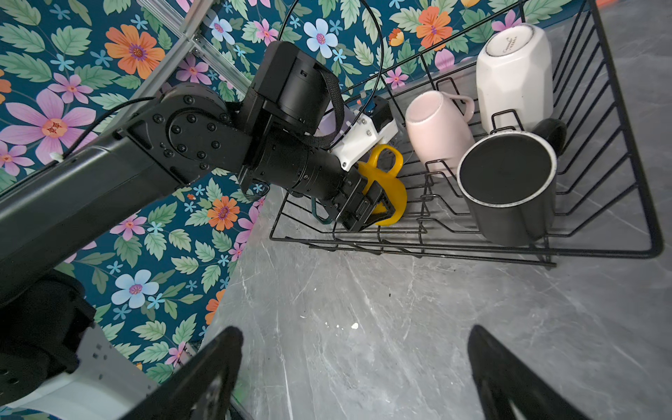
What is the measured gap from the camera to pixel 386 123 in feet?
0.956

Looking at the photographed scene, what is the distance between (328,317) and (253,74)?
0.732 meters

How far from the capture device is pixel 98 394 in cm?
24.8

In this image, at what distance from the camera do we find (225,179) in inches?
30.28

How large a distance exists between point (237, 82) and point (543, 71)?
824 mm

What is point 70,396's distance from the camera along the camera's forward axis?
9.10 inches

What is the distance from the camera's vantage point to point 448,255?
330mm

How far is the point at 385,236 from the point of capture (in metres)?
0.419

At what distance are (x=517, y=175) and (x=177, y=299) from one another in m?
0.832

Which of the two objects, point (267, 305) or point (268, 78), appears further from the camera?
point (267, 305)

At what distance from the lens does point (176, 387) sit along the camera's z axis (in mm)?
61

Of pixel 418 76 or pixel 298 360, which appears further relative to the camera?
pixel 418 76

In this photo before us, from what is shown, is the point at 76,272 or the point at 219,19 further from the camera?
the point at 219,19

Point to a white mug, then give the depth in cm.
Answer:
(513, 72), 26.0 cm

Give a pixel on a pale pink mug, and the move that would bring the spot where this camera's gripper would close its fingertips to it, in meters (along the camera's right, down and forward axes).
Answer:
(436, 134), offset (0.111, -0.134, 0.214)

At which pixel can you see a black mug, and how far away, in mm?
(509, 182), 214 mm

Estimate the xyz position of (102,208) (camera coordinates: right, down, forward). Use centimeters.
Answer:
(-19.8, 0.4, 18.5)

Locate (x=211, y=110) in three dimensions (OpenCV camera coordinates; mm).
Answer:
(-115, -70, 191)

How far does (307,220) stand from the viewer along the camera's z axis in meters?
0.581

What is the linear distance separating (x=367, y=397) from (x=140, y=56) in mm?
889
